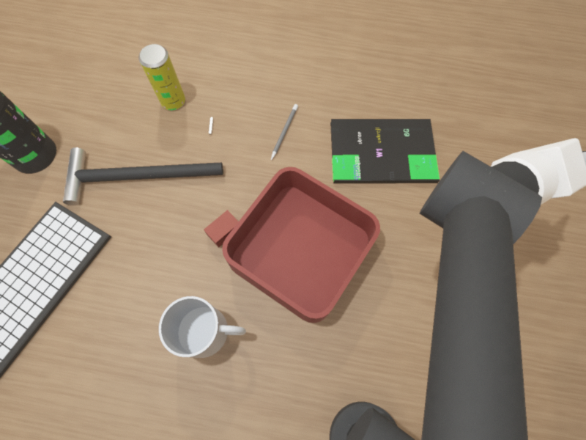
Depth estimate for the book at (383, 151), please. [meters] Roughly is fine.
around 0.78 m
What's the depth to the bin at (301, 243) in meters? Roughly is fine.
around 0.72 m
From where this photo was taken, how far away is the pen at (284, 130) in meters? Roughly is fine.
around 0.80 m
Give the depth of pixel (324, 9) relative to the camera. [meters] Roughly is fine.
around 0.93 m
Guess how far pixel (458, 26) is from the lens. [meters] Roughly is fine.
around 0.91 m
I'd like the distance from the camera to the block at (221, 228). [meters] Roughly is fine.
around 0.70 m
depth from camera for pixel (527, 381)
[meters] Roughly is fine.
around 0.65 m
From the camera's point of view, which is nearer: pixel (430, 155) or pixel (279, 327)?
pixel (279, 327)
